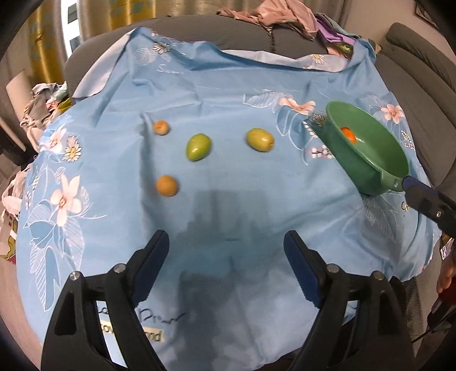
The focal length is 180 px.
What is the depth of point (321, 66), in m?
0.479
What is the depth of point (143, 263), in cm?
7.4
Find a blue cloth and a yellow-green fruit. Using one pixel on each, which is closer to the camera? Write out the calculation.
Blue cloth: at (225, 304), depth ≈ 13.5 cm
Yellow-green fruit: at (260, 139), depth ≈ 25.1 cm
Compare the depths: 13.5 < 25.1
Closer: blue cloth
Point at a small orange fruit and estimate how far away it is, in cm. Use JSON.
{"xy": [167, 186], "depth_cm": 20.2}
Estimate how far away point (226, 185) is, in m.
0.230
